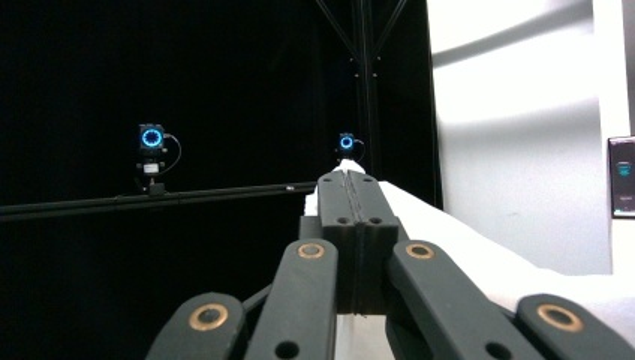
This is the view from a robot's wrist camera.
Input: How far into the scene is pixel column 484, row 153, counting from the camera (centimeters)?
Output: 169.8 cm
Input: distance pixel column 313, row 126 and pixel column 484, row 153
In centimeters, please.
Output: 91.3 cm
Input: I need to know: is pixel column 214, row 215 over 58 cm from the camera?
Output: yes
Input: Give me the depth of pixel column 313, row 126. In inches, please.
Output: 60.6 in
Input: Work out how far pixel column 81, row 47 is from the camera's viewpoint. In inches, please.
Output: 38.7 in
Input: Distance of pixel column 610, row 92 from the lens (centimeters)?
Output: 144.0 cm
